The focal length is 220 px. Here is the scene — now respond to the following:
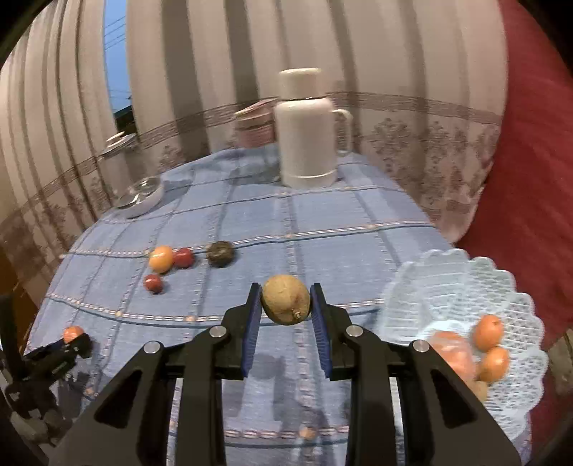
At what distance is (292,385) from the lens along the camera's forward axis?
16.4cm

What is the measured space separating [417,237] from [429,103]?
0.541m

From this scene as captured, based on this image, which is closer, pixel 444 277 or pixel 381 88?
pixel 444 277

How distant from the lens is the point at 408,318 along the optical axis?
17.9cm

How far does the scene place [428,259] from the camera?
18.7cm

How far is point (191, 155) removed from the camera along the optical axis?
2.073 ft

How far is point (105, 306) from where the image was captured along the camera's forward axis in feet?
0.810

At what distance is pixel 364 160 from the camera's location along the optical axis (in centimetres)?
54.3

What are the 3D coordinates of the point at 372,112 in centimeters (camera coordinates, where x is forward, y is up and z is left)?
(53.0, 35.6, -25.6)

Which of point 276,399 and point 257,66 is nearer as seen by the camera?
point 276,399

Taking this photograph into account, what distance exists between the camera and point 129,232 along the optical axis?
15.63 inches

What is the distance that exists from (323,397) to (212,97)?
627mm

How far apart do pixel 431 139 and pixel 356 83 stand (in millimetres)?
308

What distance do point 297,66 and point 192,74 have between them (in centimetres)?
29.9

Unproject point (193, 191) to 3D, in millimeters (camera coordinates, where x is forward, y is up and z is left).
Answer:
(500, 105, 220)

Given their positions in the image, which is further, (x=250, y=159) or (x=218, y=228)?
(x=250, y=159)

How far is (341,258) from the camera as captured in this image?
0.281 m
